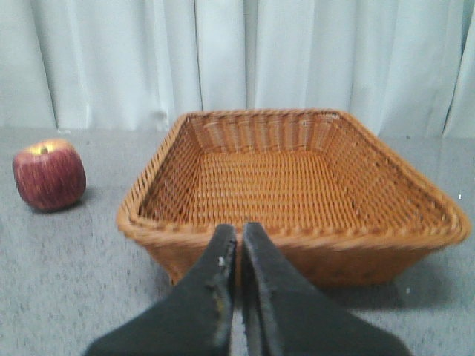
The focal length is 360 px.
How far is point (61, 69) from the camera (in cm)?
67.0
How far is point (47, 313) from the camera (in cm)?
25.8
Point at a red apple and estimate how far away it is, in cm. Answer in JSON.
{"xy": [48, 170], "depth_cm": 36.7}
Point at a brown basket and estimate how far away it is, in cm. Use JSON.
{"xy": [349, 211], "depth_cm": 36.7}
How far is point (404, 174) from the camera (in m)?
0.325
